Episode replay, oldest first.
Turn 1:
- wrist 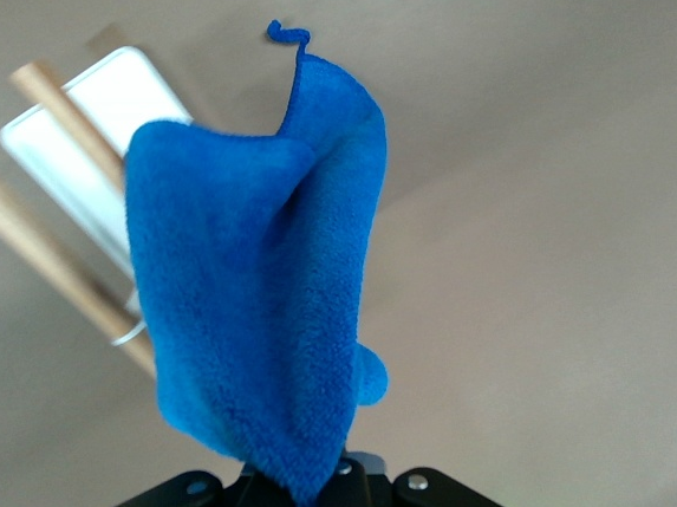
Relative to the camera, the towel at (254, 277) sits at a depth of 150 millimeters.
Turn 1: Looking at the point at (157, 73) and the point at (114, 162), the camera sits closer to the point at (114, 162).
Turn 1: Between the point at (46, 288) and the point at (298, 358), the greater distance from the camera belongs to the point at (46, 288).
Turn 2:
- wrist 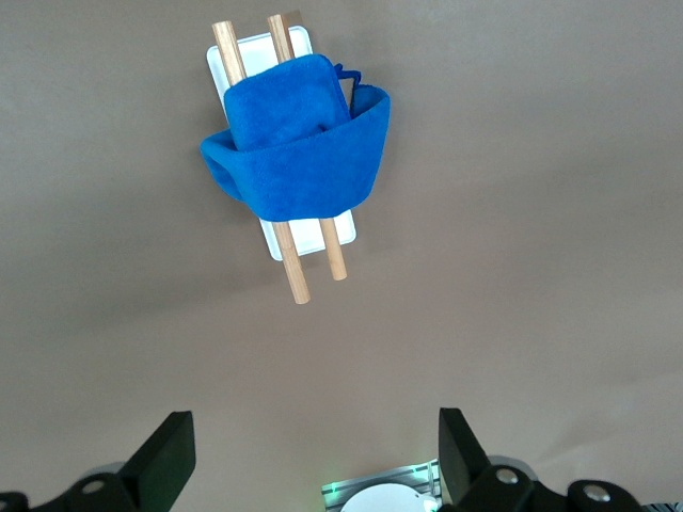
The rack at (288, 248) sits 370 millimeters from the camera.
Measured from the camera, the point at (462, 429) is 131 millimeters away.
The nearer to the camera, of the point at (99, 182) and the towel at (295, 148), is the towel at (295, 148).
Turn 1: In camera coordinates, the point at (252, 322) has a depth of 136 millimeters.
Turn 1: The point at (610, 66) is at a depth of 364 millimeters.
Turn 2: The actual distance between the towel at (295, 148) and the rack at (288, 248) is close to 88 millimeters.
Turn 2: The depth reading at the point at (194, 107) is 436 millimeters.
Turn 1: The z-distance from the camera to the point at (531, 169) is 383 millimeters.
